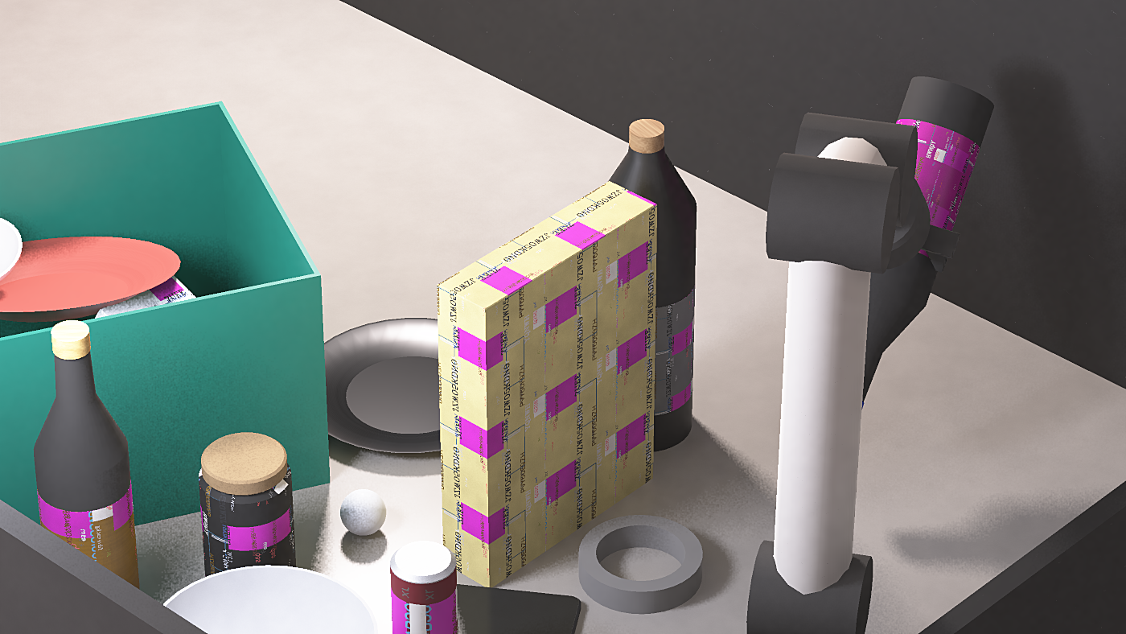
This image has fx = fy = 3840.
<question>Checking: how far is the jar at x=246, y=504 from my camera right now? Tell me briefly.</question>
<answer>It's about 3.16 m away.</answer>
<question>Checking: how far is the box at x=547, y=381 from my camera right now? Tell me briefly.</question>
<answer>It's about 3.19 m away.</answer>
<question>Checking: how far is the surface at x=406, y=371 from my camera right now? Tell me briefly.</question>
<answer>It's about 3.50 m away.</answer>
<question>Checking: how far is the phone at x=515, y=611 from my camera right now? Tell me briefly.</question>
<answer>It's about 3.21 m away.</answer>
<question>Checking: how far is the surface at x=260, y=607 from my camera right now? Tell me briefly.</question>
<answer>It's about 3.18 m away.</answer>
